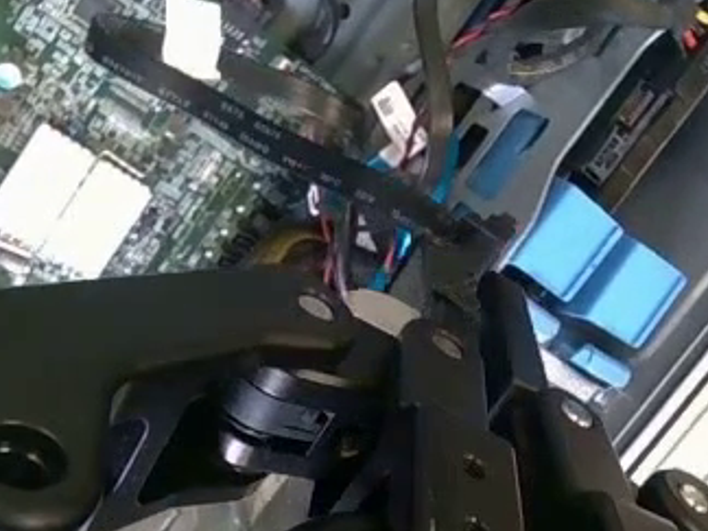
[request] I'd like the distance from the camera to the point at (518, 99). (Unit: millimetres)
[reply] Roughly 269 millimetres.
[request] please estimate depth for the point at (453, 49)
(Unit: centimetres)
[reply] Roughly 29.5 centimetres.
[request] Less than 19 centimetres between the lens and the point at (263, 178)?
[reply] no
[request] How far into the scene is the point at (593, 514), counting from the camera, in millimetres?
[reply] It's 96 millimetres away.
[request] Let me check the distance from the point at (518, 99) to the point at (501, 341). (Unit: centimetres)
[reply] My estimate is 14.9 centimetres.
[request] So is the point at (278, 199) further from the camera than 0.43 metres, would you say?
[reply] no
